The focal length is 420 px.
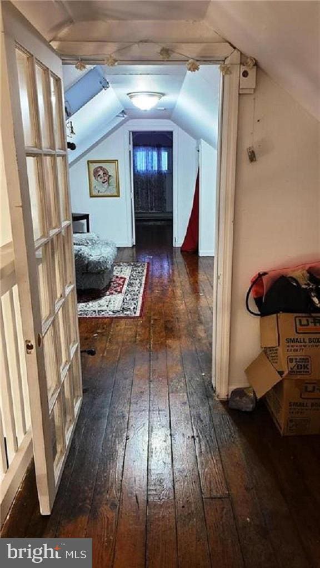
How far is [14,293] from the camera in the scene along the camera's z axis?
193 centimetres

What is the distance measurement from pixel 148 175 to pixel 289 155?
9.04m

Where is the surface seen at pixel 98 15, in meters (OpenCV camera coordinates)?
(-0.28, -1.22, 1.91)

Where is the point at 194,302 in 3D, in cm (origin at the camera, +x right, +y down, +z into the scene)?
(36, 19, 434)

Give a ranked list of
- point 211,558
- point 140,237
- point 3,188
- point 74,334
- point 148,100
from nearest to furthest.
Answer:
1. point 211,558
2. point 3,188
3. point 74,334
4. point 148,100
5. point 140,237

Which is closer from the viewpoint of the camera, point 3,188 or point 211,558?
point 211,558

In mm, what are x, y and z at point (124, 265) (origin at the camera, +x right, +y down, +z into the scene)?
(-503, -257, 5973)

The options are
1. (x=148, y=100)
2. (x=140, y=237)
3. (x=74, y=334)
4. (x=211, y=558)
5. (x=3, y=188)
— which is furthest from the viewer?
(x=140, y=237)

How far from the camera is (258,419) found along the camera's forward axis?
233cm

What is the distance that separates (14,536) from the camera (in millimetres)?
1582

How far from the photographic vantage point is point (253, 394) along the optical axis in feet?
7.84

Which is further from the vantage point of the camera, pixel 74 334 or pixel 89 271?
pixel 89 271

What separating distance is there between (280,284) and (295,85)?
95 centimetres

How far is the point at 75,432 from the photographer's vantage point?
224 cm

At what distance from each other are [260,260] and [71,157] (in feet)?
15.7

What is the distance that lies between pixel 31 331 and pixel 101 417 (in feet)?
3.57

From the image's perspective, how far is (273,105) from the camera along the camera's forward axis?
2.15m

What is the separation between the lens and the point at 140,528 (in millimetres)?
1631

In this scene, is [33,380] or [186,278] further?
[186,278]

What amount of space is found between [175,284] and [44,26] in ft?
11.2

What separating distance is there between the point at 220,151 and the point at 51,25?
38.9 inches

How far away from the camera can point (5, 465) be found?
1786 millimetres

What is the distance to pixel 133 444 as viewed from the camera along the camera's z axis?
2.14m
